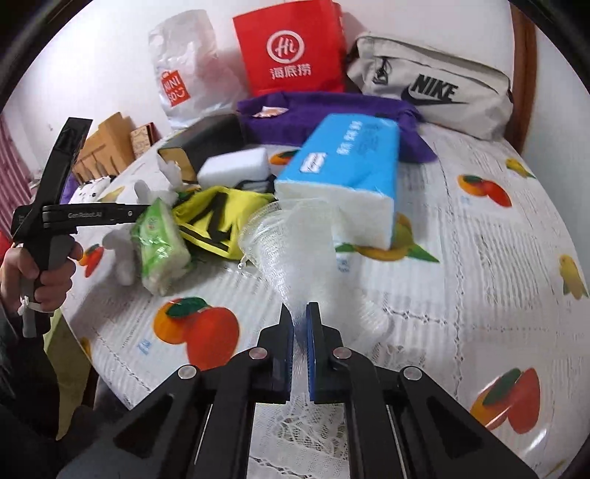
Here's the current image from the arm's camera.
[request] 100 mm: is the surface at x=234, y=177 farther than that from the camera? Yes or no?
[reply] Yes.
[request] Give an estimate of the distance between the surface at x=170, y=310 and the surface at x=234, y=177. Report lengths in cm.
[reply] 16 cm.
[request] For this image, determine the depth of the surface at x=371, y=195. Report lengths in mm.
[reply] 140 mm.
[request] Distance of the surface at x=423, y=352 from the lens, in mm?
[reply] 118 mm.
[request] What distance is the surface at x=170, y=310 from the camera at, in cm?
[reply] 16 cm.
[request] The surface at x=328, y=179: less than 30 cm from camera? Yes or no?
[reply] Yes.
